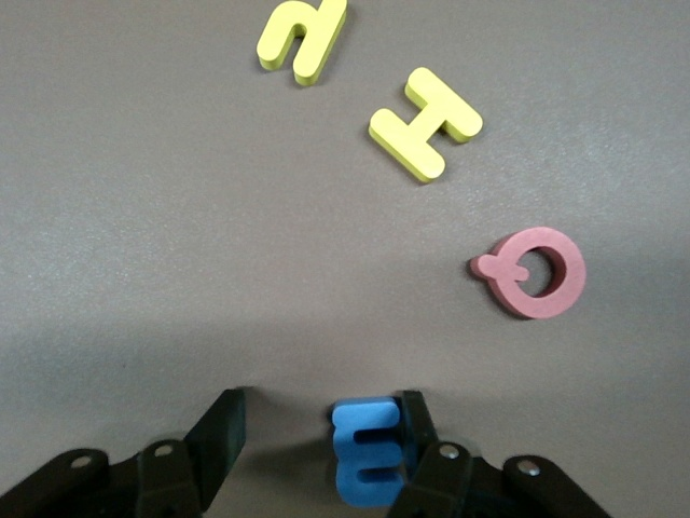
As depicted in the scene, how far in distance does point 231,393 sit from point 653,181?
0.575ft

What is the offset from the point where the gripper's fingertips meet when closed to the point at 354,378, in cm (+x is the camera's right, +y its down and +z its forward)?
(1.2, -2.0, -1.1)

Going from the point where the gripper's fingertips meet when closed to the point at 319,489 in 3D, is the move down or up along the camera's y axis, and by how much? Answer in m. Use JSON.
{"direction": "down", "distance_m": 0.020}

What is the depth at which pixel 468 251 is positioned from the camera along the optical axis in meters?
0.15

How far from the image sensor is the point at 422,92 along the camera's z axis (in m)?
0.15

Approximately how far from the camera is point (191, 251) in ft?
0.50

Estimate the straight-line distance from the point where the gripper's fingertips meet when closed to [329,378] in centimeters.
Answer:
2.3

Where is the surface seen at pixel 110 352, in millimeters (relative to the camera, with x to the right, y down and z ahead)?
(-87, 33, 153)

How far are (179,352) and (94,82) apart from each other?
105mm

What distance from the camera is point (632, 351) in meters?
0.15

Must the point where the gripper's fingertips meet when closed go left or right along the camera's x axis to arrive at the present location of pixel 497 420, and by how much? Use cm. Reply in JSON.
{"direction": "right", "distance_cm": 6.5}

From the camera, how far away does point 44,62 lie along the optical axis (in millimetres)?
155

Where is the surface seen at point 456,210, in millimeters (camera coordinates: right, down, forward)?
(40, -19, 155)

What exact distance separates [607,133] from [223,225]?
5.82 inches

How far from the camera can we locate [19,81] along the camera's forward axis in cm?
15.4

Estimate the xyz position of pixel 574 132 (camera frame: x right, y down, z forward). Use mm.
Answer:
(85, -49, 156)

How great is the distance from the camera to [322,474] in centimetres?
15.2

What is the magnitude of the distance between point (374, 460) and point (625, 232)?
0.408 ft

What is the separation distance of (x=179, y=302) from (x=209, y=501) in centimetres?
6.8

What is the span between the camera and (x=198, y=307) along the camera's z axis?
153mm

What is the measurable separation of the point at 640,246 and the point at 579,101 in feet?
0.19

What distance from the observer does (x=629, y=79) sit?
157 mm
